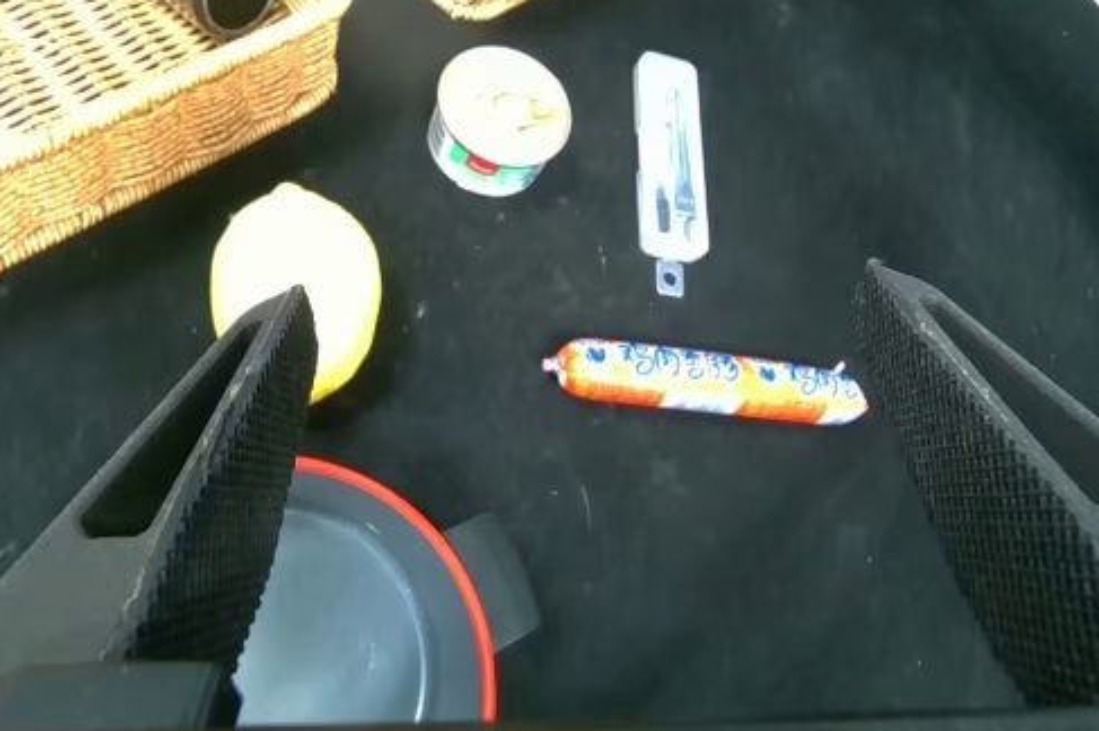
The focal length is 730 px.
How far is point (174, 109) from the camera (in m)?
0.277
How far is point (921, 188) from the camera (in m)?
0.473
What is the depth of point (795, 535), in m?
0.355
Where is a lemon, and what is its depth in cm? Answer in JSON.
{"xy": [296, 240], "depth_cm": 26.9}
